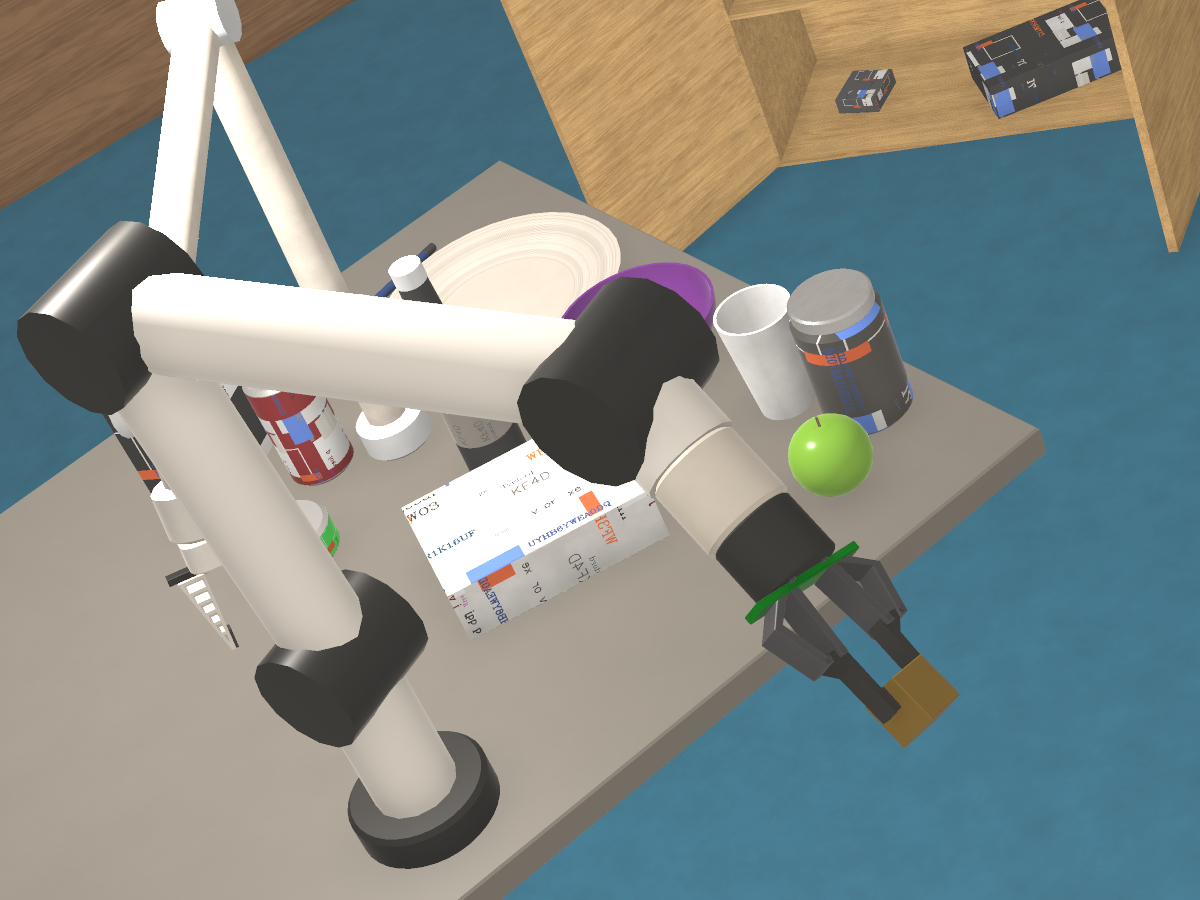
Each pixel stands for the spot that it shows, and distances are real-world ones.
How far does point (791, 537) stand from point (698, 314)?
159mm

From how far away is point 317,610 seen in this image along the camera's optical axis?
71.16 inches

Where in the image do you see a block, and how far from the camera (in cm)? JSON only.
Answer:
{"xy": [917, 700], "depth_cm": 148.2}

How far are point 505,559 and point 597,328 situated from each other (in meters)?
0.59

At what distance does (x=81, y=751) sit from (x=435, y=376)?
2.552ft

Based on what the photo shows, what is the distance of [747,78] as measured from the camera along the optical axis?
3.88m

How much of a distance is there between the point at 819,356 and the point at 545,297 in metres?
0.46

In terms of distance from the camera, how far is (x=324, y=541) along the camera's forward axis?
2266mm

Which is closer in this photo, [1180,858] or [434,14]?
[1180,858]

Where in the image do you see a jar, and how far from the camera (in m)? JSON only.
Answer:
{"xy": [849, 349], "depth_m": 2.084}

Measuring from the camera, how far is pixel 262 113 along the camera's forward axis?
7.154 ft

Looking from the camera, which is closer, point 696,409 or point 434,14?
point 696,409

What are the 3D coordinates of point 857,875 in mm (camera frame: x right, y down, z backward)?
(293, 484, -2805)

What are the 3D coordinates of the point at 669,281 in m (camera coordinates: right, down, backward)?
(0.067, -0.162, -2.368)

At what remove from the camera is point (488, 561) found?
210.7 cm

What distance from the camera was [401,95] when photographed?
4.62 meters

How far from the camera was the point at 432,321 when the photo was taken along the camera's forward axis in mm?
1588

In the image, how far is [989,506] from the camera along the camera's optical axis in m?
3.20

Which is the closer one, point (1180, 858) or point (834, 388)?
point (834, 388)
